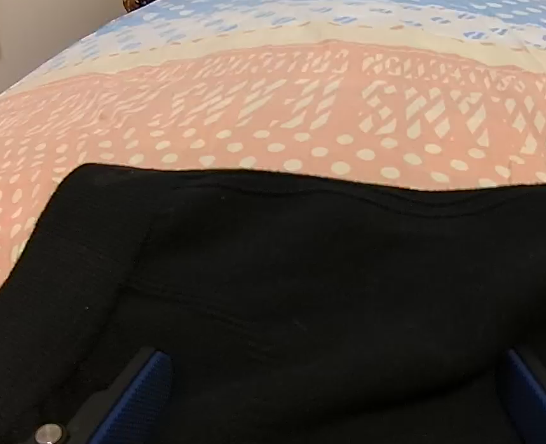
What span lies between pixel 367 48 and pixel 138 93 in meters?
0.204

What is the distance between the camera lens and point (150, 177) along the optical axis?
0.625 feet

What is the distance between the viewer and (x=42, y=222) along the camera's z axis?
189 mm

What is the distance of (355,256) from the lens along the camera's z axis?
144mm

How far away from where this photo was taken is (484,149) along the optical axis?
0.194 m

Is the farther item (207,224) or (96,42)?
(96,42)

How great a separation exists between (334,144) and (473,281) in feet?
0.371

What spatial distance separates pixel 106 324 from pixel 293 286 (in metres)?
0.079

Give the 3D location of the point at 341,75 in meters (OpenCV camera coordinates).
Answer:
(0.049, -0.113, 0.283)

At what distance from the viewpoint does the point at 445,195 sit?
159 mm

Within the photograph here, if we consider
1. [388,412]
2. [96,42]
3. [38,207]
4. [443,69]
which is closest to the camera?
[388,412]

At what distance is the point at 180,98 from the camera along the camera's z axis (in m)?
0.291

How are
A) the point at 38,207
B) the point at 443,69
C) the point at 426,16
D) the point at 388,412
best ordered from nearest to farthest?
the point at 388,412 < the point at 38,207 < the point at 443,69 < the point at 426,16

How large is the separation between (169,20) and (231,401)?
615 millimetres

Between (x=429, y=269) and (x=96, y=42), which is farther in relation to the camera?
(x=96, y=42)

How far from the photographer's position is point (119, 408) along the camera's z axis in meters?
0.091

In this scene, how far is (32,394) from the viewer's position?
0.404 feet

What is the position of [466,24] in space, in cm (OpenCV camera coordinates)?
(22.3, -24.2, 38.5)

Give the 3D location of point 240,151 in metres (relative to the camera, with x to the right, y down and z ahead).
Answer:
(-0.019, -0.039, 0.217)

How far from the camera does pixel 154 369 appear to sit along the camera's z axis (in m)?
0.114

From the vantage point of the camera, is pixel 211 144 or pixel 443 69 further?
pixel 443 69

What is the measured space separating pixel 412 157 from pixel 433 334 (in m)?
0.109

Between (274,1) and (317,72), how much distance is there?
0.337m
